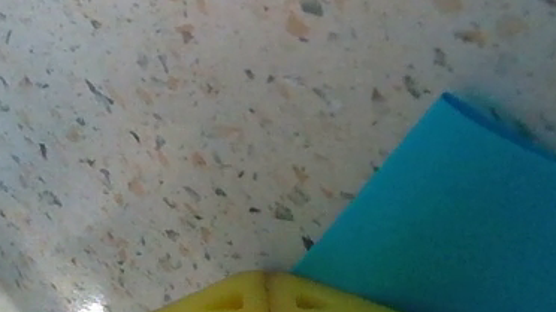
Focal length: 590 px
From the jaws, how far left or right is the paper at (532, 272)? For the paper at (532, 272): 1.1 in right.
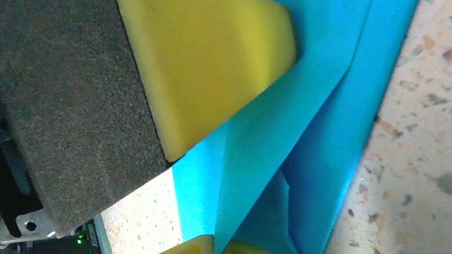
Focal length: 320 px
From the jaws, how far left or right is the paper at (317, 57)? For the paper at (317, 57): 0.9 in right.
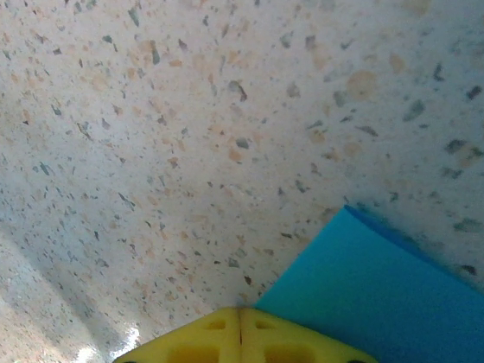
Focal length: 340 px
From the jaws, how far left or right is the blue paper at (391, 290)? For the blue paper at (391, 290): 1.1 in right.
